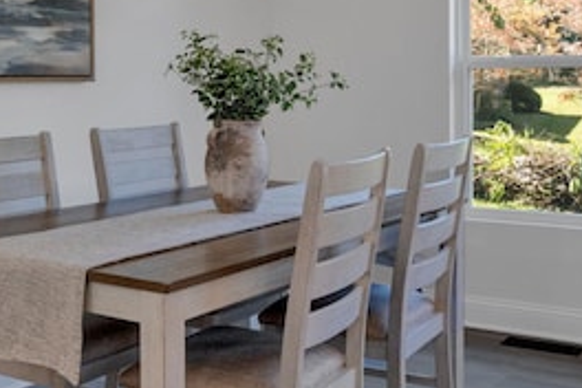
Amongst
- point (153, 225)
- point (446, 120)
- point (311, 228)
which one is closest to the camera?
point (311, 228)

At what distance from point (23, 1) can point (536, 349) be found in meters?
2.61

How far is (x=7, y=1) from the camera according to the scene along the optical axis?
3407 millimetres

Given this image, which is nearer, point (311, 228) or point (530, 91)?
point (311, 228)

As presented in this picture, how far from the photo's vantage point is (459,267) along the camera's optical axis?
3.13m

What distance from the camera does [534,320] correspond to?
14.1ft

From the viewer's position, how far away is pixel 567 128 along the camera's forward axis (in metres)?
4.23

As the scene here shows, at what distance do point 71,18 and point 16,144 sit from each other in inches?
40.4

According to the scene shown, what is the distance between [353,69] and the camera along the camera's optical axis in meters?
4.70

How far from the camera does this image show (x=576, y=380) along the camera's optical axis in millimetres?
3688

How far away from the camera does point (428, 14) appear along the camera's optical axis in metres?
4.44

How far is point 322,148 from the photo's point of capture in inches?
192

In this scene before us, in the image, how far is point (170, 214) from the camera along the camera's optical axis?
8.96ft

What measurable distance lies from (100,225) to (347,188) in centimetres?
74

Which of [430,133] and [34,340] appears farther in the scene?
[430,133]

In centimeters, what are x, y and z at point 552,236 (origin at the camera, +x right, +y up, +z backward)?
(120, -19, -425)

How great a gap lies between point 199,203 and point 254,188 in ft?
0.84

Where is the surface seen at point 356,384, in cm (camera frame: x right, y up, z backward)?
(17, -50, -249)

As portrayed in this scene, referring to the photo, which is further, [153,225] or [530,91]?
[530,91]

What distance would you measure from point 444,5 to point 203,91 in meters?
2.09

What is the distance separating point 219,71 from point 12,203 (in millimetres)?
747

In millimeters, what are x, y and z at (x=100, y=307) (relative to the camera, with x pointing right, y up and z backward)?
(-416, -244, -2044)

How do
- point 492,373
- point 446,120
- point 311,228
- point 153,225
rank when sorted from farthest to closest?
point 446,120 > point 492,373 > point 153,225 > point 311,228
